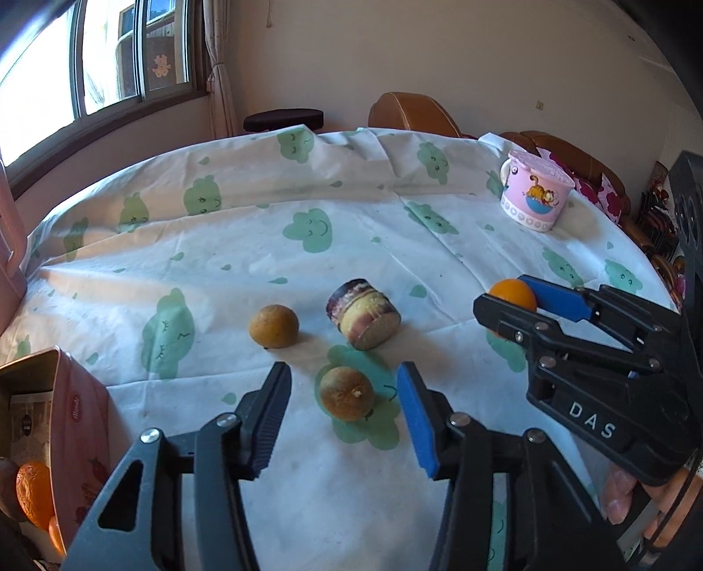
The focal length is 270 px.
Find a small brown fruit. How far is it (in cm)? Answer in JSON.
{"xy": [347, 395], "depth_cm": 11.4}
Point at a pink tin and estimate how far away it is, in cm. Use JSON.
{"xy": [538, 187], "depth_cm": 23.8}
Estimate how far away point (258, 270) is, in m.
0.196
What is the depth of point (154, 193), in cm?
22.9
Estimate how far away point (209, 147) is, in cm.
25.2
